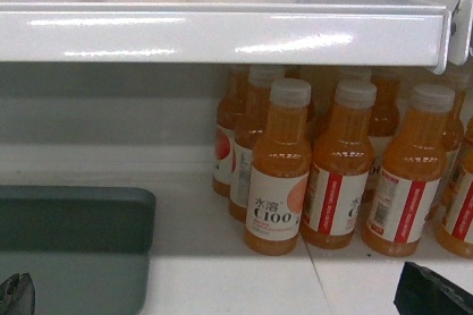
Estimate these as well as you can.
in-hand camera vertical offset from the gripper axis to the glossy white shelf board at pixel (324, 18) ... 2cm up
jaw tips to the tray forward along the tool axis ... 29cm
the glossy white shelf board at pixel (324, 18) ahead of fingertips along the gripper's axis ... 20cm
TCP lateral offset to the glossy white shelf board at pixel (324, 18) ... 8cm right
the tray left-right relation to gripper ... left
